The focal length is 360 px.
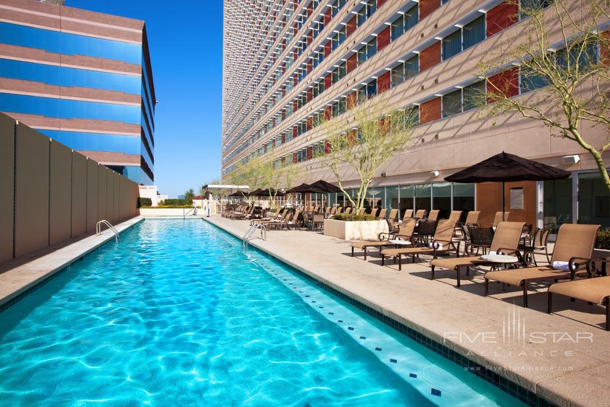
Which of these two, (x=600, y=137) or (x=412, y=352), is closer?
(x=412, y=352)

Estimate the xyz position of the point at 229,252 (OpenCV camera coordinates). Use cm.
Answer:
(-268, 176, 1291)

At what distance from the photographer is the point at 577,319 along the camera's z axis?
4609 mm

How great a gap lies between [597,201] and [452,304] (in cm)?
1056

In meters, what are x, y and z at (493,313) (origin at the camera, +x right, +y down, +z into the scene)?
(2.53, 1.47, 4.88)

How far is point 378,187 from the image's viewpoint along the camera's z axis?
24.1 metres

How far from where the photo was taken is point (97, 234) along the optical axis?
15.9m

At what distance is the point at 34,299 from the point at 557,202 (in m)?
16.2

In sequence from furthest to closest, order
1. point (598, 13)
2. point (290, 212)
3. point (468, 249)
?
point (290, 212) → point (468, 249) → point (598, 13)

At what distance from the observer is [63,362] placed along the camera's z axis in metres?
4.43

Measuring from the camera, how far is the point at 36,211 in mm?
10859

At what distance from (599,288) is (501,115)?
12.7 meters

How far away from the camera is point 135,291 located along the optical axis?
7.58 m

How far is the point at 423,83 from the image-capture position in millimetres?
20094

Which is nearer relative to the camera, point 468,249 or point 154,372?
point 154,372

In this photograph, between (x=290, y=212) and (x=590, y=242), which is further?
(x=290, y=212)

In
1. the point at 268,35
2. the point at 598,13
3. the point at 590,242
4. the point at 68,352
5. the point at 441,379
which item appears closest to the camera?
the point at 441,379

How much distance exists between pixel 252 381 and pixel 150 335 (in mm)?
2052

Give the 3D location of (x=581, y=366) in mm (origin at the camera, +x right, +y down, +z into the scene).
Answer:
(2503, 1474, 3287)

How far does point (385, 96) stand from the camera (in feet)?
75.9

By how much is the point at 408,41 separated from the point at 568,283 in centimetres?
1996

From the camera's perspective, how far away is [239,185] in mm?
43594

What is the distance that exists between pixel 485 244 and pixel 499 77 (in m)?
10.8
